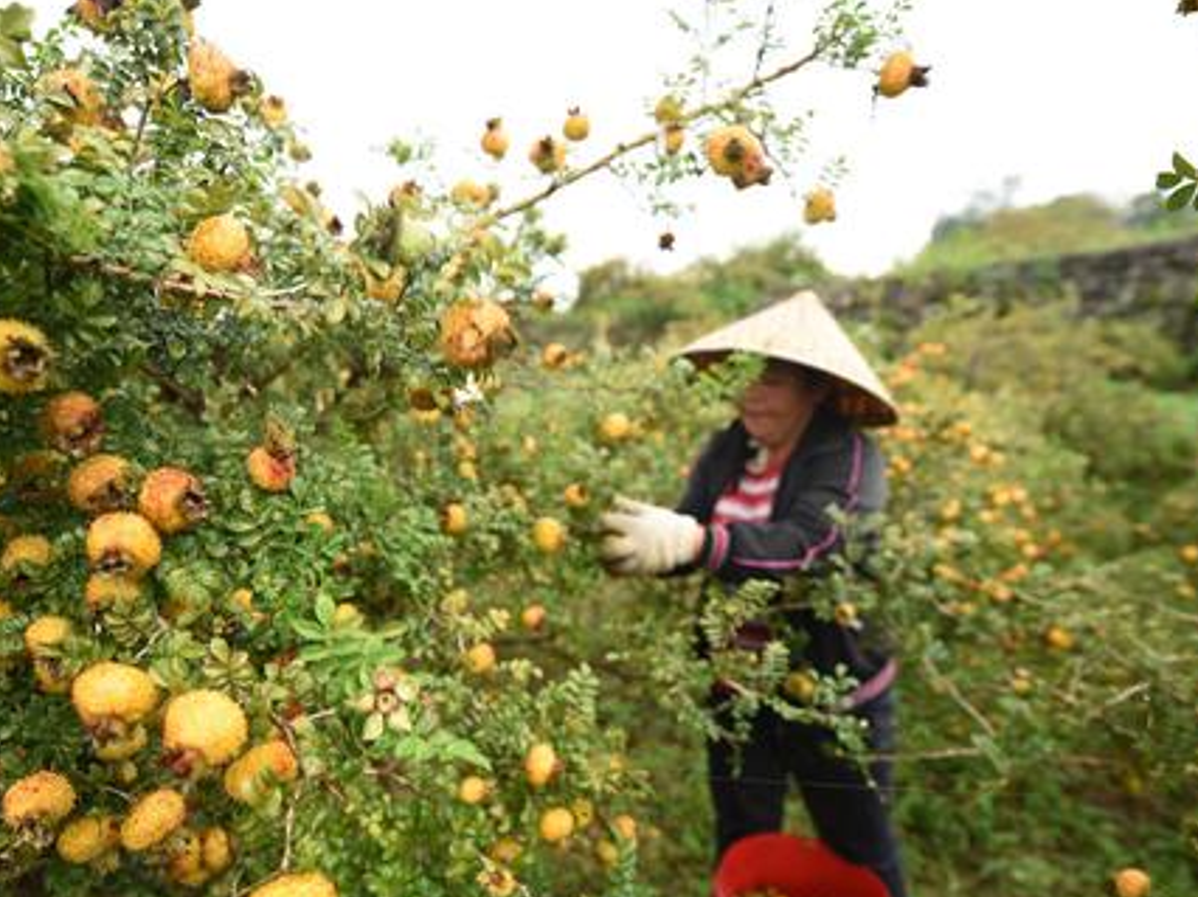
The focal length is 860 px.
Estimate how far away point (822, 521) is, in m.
1.638
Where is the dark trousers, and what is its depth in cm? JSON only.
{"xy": [819, 788], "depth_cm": 176.6}
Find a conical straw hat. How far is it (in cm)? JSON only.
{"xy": [802, 347], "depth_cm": 168.6}
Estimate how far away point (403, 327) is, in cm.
96.7
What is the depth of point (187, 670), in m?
0.818
